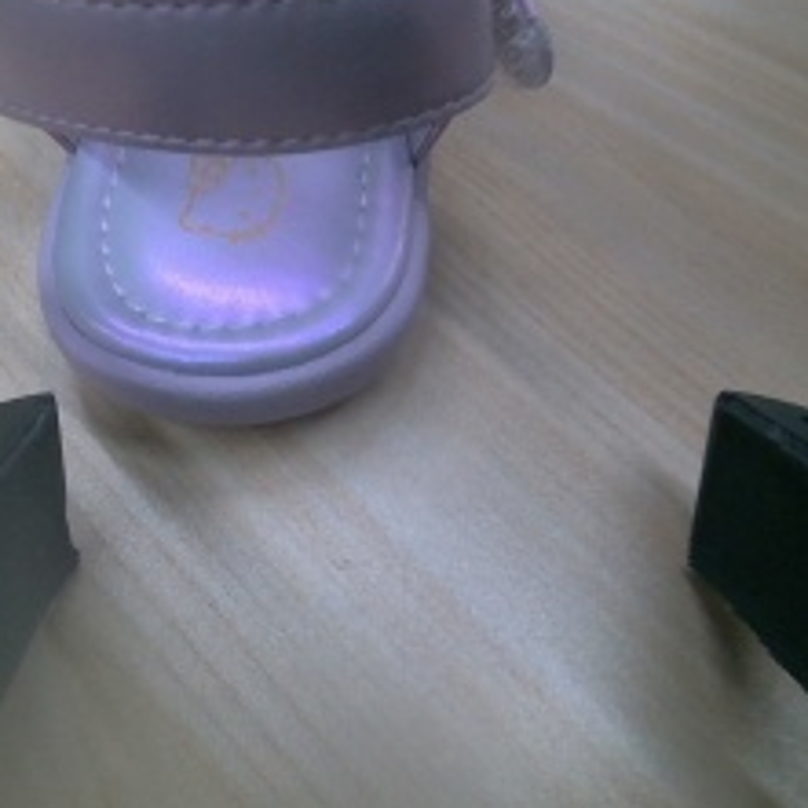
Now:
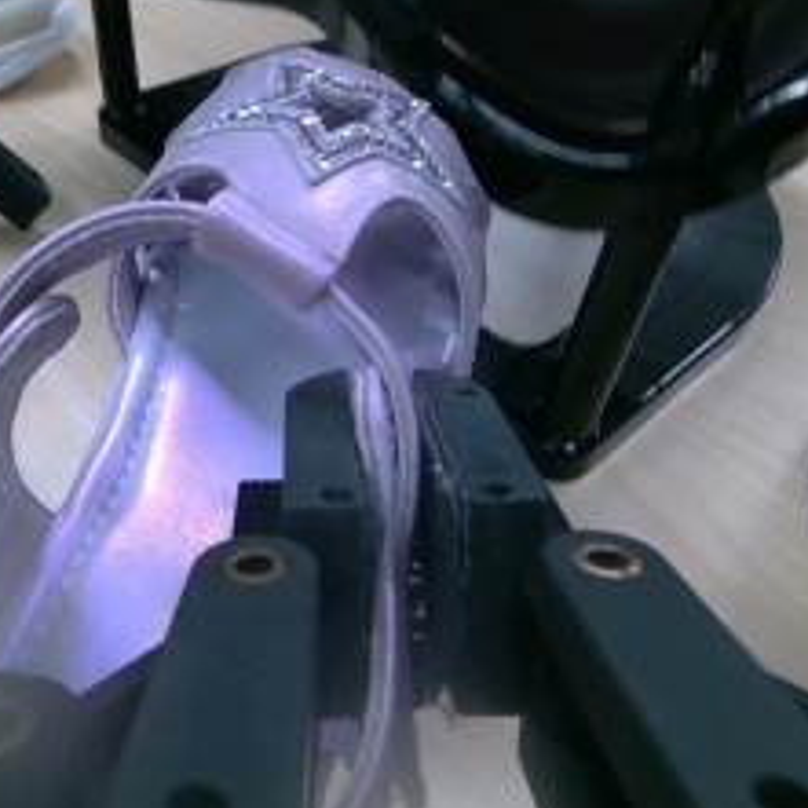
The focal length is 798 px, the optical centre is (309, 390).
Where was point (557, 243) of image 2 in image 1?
out of view
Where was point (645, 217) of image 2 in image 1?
out of view
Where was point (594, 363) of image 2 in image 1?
out of view
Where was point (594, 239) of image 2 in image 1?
out of view
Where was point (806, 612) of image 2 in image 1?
out of view
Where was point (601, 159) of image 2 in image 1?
out of view
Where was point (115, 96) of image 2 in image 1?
out of view
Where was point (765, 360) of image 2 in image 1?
out of view
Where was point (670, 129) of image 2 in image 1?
out of view
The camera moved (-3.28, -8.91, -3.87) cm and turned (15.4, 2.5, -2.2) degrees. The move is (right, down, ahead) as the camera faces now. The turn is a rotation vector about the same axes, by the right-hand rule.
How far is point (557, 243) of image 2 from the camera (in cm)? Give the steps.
Same point in image 1: out of view, so can't triangulate
Depth by eye ≈ 32.2 cm
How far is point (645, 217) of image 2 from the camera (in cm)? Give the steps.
Same point in image 1: out of view, so can't triangulate
Depth by eye ≈ 17.7 cm
